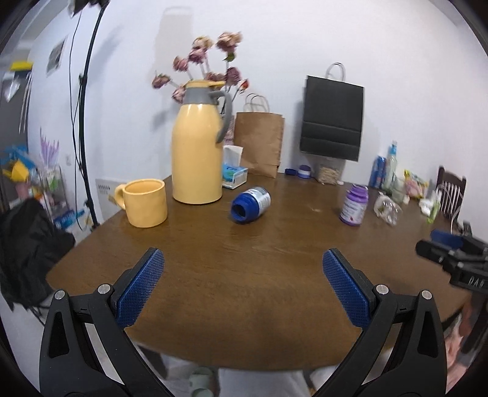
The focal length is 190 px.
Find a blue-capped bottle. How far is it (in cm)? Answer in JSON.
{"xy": [250, 205], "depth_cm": 38.2}
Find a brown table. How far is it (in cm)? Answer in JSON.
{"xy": [244, 275], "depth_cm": 26.1}
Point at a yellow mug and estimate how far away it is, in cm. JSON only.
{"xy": [145, 202], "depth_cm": 32.5}
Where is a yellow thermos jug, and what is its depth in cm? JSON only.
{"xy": [198, 143], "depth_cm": 40.9}
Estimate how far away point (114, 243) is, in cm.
28.1
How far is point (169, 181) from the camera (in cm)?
61.1
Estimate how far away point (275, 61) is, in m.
0.665
